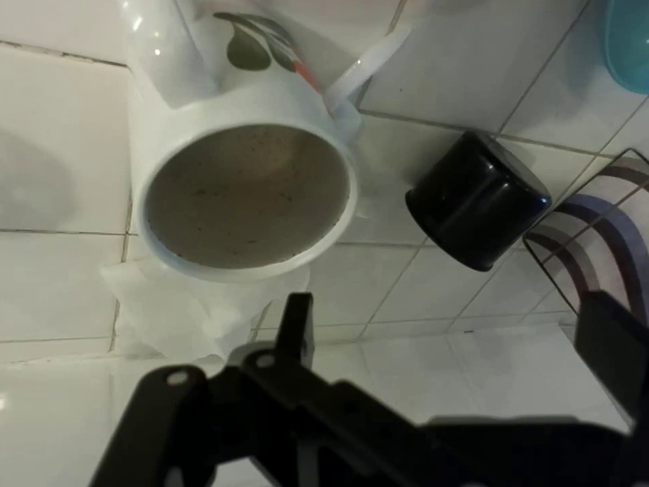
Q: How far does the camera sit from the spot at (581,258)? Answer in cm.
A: 39.3 cm
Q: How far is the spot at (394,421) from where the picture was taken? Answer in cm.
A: 8.7 cm
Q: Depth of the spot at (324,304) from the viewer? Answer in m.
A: 0.442 m
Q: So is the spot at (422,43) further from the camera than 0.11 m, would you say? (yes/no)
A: yes
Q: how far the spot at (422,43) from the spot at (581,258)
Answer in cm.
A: 23.5 cm
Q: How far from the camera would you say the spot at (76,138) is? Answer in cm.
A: 25.4 cm
